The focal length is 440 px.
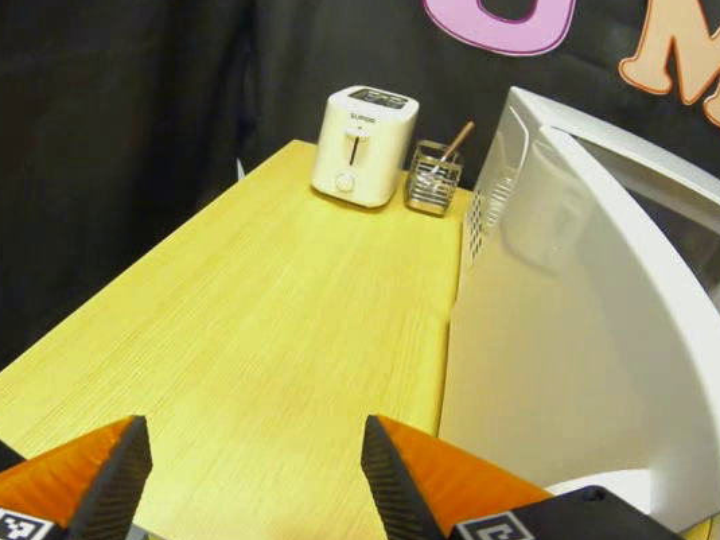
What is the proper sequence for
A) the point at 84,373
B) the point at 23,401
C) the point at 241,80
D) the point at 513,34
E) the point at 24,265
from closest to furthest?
the point at 23,401 < the point at 84,373 < the point at 24,265 < the point at 513,34 < the point at 241,80

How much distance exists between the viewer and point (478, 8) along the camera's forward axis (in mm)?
621

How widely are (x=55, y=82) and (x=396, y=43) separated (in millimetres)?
608

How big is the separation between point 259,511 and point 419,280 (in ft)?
1.12

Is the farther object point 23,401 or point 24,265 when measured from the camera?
point 24,265

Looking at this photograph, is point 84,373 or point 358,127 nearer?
point 84,373

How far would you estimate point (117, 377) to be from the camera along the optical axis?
0.894 feet

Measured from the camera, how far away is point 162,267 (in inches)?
15.44

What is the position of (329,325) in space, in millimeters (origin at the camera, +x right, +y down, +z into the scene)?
(-28, 58, 397)

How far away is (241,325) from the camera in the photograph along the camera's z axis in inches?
14.31

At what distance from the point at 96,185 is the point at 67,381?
307 millimetres

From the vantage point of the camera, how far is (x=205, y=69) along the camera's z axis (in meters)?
0.64

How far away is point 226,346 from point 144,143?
0.36 meters

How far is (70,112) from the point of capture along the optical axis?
35.8 cm

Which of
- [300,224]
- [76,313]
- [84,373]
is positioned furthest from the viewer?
[300,224]

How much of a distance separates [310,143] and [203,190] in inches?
9.86

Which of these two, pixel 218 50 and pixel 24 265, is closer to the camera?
pixel 24 265

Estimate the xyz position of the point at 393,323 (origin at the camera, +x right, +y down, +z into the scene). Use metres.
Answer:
(0.035, 0.061, 0.425)

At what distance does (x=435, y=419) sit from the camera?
33.6 cm

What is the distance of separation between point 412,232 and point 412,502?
53.0cm

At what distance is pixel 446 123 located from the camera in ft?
2.54

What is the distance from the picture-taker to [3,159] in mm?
295

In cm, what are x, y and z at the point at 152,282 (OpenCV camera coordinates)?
(-19.4, 1.5, 37.1)
